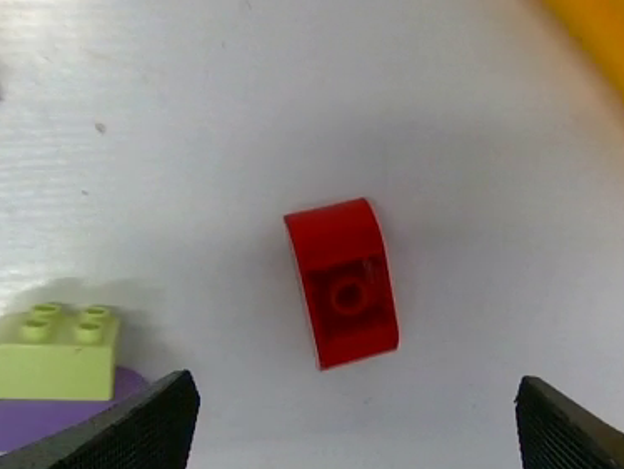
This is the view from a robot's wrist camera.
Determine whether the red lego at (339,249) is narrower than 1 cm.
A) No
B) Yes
A
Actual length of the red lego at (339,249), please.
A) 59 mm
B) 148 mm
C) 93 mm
A
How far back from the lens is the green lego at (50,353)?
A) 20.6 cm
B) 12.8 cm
A
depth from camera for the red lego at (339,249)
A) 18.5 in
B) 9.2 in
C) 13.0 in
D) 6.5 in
B
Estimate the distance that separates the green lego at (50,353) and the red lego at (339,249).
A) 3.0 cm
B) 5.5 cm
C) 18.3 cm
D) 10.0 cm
D
